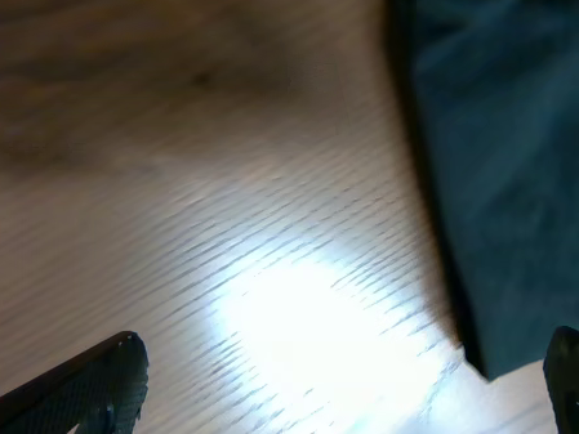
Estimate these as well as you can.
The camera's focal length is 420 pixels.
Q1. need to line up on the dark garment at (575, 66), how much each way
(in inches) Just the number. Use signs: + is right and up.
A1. (4.4, 1.7)

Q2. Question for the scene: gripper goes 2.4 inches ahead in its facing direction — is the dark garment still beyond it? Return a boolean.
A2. True

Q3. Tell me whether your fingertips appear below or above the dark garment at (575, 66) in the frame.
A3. Below

